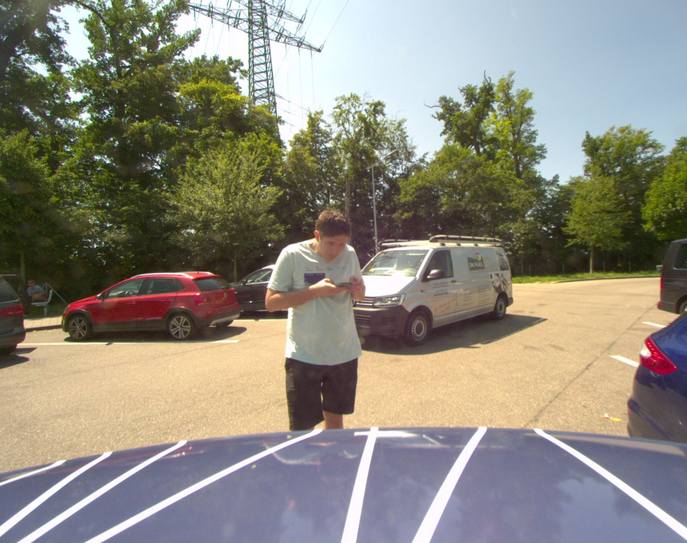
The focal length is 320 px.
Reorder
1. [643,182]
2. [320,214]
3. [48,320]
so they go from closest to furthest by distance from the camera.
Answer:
[48,320] < [320,214] < [643,182]

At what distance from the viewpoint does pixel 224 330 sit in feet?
28.1

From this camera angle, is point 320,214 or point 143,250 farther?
point 320,214

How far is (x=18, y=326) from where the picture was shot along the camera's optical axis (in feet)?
21.4

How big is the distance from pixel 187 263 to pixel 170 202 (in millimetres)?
4008

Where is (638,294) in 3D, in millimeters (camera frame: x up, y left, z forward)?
(-1013, -13162, 12887)

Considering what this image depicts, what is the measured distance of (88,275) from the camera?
20.3 m

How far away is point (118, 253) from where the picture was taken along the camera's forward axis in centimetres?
2097

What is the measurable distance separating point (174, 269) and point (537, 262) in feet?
118

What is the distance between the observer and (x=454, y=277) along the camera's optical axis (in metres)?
6.72

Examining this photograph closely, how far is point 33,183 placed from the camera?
13659 mm

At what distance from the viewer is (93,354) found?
7127 mm

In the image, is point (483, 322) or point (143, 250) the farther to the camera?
point (143, 250)

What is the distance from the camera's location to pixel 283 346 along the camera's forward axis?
190 cm

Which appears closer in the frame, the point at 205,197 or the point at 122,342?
the point at 122,342

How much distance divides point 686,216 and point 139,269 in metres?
39.8

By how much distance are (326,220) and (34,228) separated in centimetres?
1524

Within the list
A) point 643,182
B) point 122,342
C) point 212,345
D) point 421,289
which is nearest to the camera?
point 421,289

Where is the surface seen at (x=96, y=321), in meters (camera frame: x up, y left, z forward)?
(-1.10, 5.34, 7.64)

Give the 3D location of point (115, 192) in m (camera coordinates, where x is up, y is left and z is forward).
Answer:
(6.61, 18.73, 28.83)

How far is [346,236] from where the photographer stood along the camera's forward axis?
27.1m

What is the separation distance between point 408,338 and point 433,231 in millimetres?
23062

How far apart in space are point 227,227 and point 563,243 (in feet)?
107
